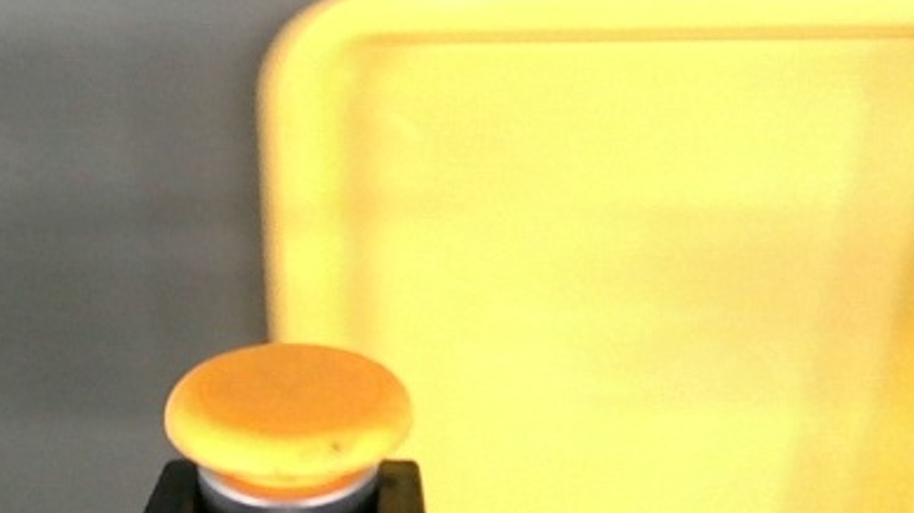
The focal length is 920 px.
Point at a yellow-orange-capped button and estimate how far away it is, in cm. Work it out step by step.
Pixel: (286, 420)
Edges: (166, 422), (408, 422)
Size in the image = 408 - 166 = 242 px
Real size ≈ 3.8 cm
Depth = focal length * real size / size in the image = 920 * 3.8 / 242 = 14.4 cm
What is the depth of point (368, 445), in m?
0.139
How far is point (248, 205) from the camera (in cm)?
34.5
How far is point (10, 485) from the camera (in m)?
0.395
